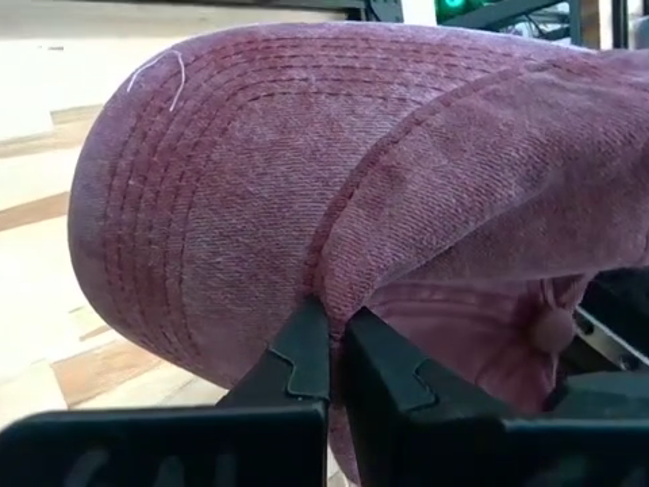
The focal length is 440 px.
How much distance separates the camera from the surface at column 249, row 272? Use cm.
The surface at column 249, row 272 sits 10.6 cm from the camera.
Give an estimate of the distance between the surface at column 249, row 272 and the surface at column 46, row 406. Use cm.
A string stretched from the surface at column 249, row 272 to the surface at column 46, row 406 would measure 27.5 cm.
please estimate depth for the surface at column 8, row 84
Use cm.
The depth at the surface at column 8, row 84 is 27.1 cm.
